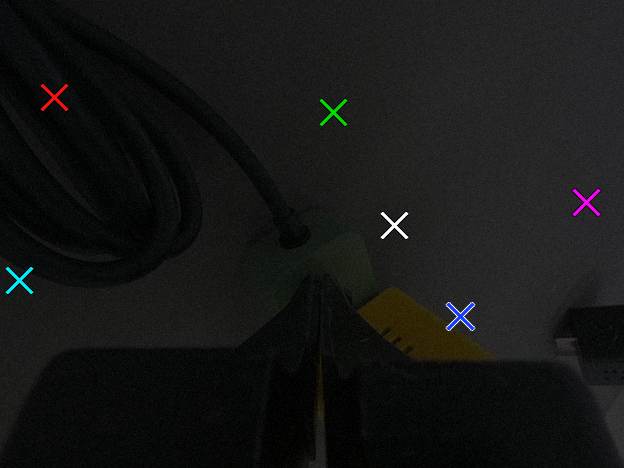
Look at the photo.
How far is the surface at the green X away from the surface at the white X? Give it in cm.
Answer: 7.3 cm
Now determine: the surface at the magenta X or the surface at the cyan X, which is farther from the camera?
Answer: the surface at the magenta X
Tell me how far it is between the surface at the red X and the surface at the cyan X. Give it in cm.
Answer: 6.7 cm
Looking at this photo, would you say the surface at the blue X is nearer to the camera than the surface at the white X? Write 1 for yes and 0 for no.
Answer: 0
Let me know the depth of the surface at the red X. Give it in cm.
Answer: 8.9 cm
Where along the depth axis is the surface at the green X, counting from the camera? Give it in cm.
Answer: 15.8 cm
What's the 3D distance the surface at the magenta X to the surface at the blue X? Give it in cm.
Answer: 15.3 cm
